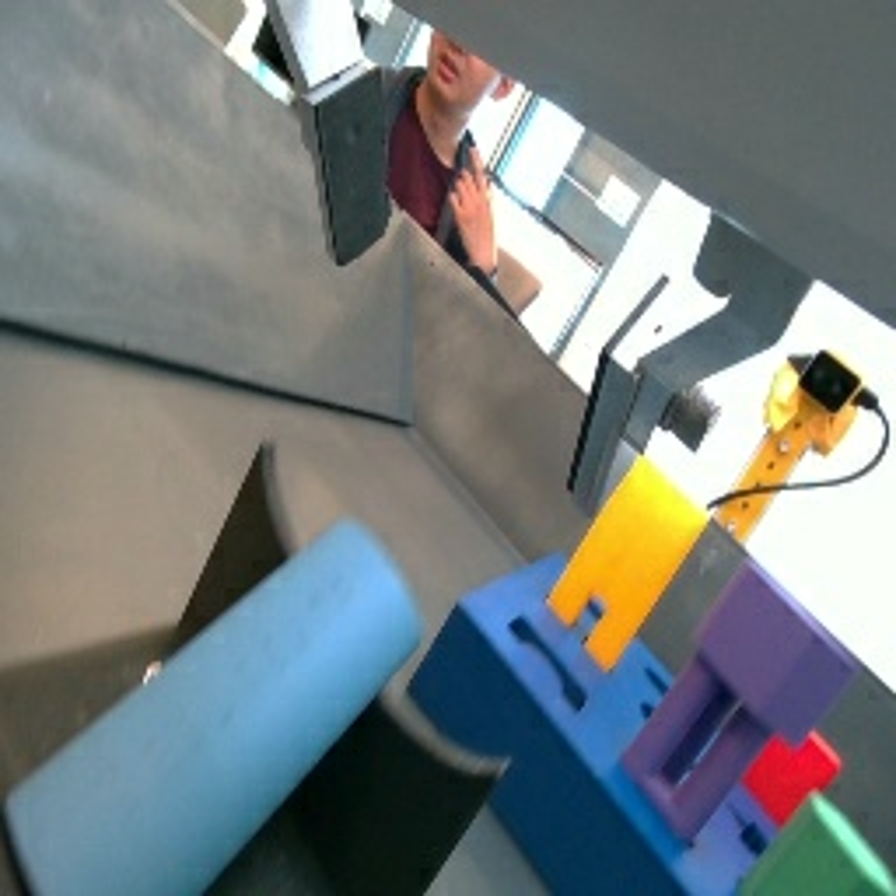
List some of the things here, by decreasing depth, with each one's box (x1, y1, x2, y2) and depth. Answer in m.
- red plastic block: [742, 732, 840, 826], 0.367 m
- yellow plastic block: [550, 455, 710, 668], 0.347 m
- blue block with slots: [410, 556, 774, 896], 0.275 m
- purple plastic block: [623, 560, 858, 840], 0.243 m
- blue cylinder: [4, 522, 424, 896], 0.125 m

